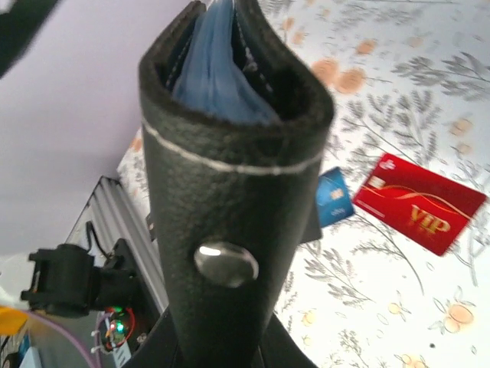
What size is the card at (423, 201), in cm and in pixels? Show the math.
Real size ≈ 8.2 cm
Edges: (373, 170), (464, 227)
Size in pixels = √((464 - 373)² + (227 - 170)²) = 107 px
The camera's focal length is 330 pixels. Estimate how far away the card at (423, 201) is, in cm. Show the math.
Distance = focal length × real size / size in pixels = 330 × 8.2 / 107 = 25.3 cm
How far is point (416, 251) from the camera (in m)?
0.252
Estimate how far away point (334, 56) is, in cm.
36.5
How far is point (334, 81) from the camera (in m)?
0.356
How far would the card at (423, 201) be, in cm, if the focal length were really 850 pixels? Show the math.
Distance = focal length × real size / size in pixels = 850 × 8.2 / 107 = 65.1 cm
